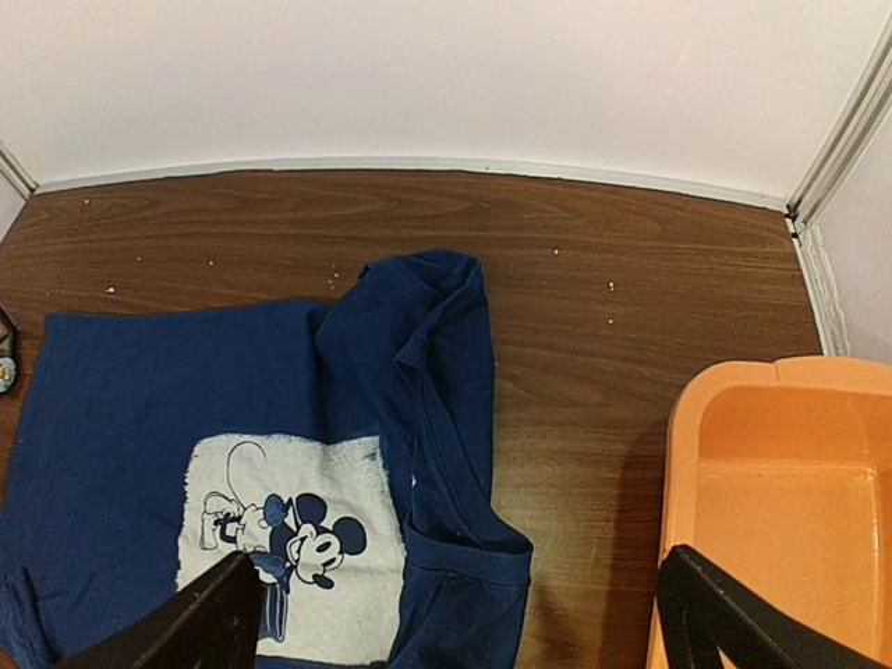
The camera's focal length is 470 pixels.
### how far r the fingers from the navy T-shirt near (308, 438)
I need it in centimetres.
26.3

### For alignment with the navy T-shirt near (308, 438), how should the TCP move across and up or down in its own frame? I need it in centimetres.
left: 10.8 and down: 11.8

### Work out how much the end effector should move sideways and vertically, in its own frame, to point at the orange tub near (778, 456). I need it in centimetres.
right: 24.8 and down: 12.0

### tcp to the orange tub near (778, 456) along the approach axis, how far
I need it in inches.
6.7

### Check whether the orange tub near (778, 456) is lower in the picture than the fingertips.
no

